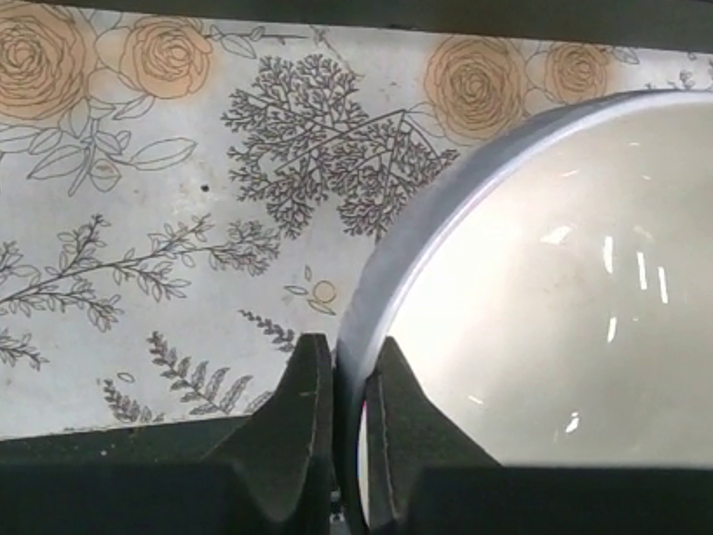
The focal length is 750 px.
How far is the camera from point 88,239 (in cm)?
22.9

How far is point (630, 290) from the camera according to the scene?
0.172m

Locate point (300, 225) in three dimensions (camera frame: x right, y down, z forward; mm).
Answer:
(-18, -14, 247)

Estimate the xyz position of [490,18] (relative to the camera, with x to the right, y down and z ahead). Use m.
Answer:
(0.040, -0.074, 0.218)

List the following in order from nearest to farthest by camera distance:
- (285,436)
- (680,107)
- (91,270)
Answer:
1. (285,436)
2. (680,107)
3. (91,270)

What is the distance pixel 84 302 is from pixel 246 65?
9.0 cm

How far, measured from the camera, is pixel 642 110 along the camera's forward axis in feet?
0.434

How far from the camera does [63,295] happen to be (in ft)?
0.746

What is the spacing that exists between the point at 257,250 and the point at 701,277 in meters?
0.134

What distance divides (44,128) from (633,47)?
0.643 ft

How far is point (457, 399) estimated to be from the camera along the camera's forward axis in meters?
0.163

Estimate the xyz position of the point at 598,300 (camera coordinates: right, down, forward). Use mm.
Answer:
(56, 8, 172)

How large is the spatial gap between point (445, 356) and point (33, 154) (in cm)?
14.2

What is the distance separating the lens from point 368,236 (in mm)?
253

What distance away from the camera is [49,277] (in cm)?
22.6

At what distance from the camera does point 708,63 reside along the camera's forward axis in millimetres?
290

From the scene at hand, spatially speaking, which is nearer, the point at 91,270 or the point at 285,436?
the point at 285,436

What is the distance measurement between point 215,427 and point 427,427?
160mm

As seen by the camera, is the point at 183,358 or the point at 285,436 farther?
the point at 183,358

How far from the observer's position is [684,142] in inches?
5.61

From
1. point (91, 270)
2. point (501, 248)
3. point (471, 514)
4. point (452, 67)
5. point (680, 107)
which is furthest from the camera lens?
point (452, 67)

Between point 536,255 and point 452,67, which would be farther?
point 452,67

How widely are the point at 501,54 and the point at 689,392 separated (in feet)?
0.464
